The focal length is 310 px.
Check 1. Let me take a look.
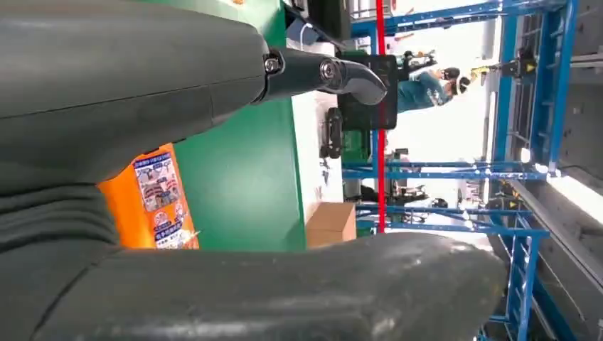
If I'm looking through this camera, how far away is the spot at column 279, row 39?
70.6 centimeters
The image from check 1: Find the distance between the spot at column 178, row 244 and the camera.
31.7 centimeters
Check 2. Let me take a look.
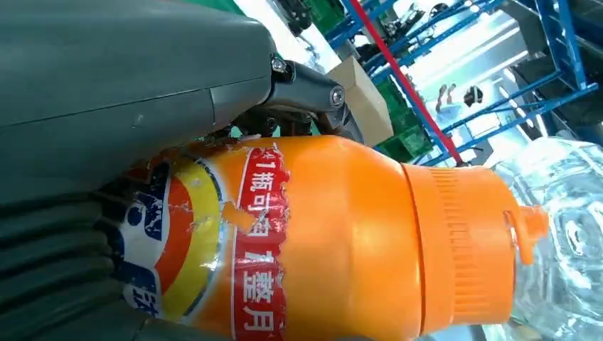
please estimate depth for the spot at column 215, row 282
8.7 centimeters
